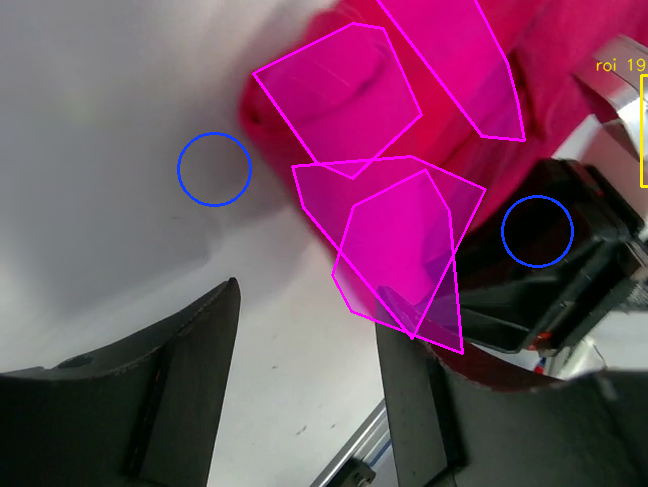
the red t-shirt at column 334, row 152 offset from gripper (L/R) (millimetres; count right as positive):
10
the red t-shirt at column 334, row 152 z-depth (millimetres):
136
